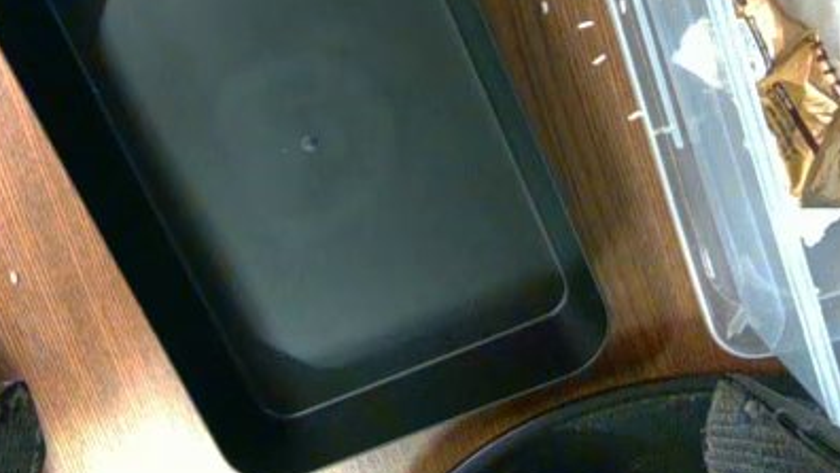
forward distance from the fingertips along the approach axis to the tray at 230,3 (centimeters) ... 25
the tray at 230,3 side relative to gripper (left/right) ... left
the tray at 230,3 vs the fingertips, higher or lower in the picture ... higher
